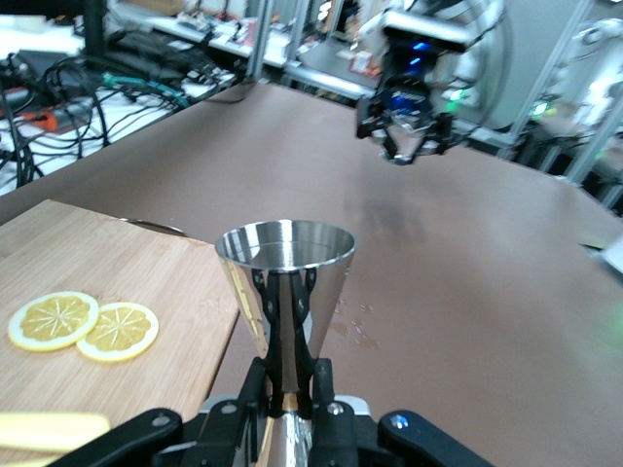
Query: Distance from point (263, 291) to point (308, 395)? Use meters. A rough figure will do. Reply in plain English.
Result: The straight-line distance between point (308, 395) and point (263, 291) is 0.05 m.
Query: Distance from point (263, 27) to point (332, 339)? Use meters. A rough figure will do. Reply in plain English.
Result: The straight-line distance between point (332, 339) and point (263, 27) is 1.00 m.
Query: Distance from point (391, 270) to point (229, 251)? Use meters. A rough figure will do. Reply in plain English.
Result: The straight-line distance between point (229, 251) and point (391, 270) is 0.42 m.
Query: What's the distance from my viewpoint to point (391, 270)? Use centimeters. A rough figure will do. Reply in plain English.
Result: The estimated depth of point (391, 270) from the camera is 52 cm.
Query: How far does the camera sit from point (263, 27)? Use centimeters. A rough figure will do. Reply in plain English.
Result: Along the camera's viewing axis, point (263, 27) is 107 cm out.
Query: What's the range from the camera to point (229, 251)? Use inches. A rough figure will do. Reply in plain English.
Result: In this image, the depth of point (229, 251) is roughly 5 in.
